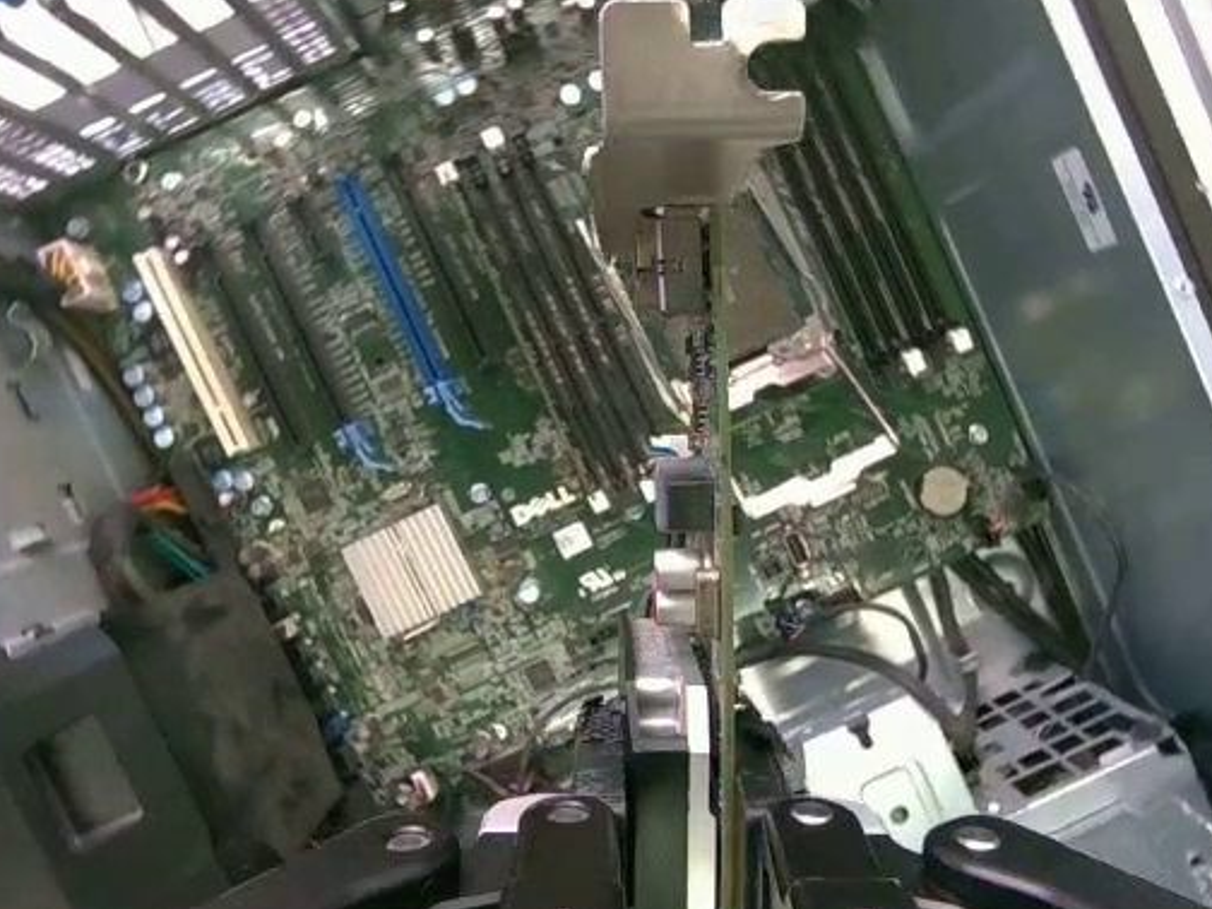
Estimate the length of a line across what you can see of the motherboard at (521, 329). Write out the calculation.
Real size ≈ 31.3 cm
Opposite edges: (178, 487), (900, 157)
Size in the image = sqrt((900 - 178)^2 + (487 - 157)^2) = 794 px
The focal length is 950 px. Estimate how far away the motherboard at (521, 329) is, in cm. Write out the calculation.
Depth = focal length * real size / size in the image = 950 * 31.3 / 794 = 37.4 cm
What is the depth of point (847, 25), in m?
0.374
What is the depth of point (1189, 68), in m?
0.406
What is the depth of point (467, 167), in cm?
36.5
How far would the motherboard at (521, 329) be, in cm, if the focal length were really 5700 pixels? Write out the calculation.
Depth = focal length * real size / size in the image = 5700 * 31.3 / 794 = 224.7 cm
